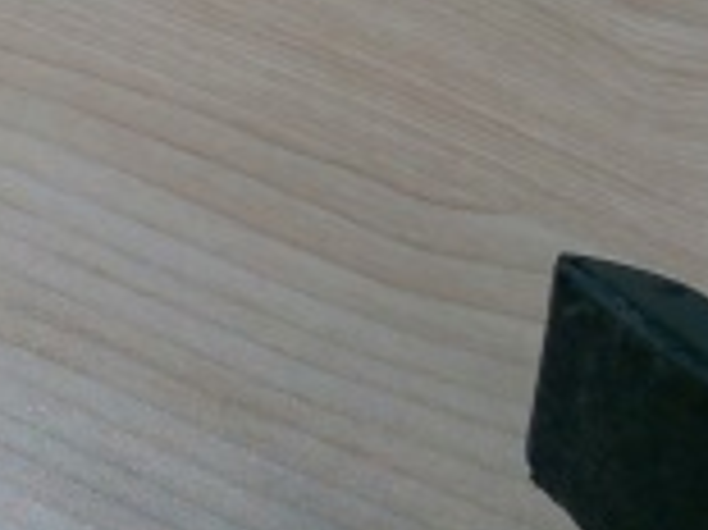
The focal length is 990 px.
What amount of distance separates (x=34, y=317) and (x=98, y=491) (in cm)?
2.9

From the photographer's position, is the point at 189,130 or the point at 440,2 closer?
the point at 189,130

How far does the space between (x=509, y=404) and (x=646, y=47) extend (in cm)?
8.6

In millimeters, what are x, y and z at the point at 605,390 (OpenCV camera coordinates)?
(21, 11, 94)

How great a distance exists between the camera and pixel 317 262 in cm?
15.7

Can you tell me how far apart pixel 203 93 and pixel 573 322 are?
0.095 m

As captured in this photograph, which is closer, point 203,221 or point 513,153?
point 203,221

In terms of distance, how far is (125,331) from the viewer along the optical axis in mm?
143

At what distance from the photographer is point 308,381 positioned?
0.145 m

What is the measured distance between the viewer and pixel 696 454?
3.32 inches

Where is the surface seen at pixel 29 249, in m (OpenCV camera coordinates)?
(-0.050, -0.002, 0.147)

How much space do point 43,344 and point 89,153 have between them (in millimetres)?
38

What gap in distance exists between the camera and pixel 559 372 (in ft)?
0.328

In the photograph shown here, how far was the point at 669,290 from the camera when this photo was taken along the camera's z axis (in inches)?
3.79

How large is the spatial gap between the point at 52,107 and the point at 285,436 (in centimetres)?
7.1

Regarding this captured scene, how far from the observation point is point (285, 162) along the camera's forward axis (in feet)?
0.551

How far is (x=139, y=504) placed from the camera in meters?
0.128

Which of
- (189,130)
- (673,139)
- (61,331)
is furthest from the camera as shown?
(673,139)

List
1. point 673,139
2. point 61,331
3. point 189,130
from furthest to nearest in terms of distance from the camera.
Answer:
point 673,139
point 189,130
point 61,331

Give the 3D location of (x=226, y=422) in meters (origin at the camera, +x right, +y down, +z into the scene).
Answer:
(-0.018, 0.022, 0.138)

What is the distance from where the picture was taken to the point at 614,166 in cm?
18.2
